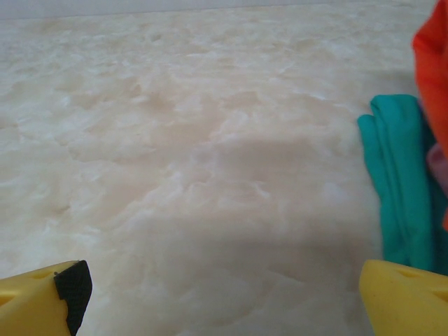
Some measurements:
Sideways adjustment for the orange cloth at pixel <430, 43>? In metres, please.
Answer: 0.117 metres to the right.
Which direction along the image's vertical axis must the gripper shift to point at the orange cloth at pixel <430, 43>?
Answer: Up.
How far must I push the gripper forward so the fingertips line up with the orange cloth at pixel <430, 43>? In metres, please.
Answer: 0.101 metres.
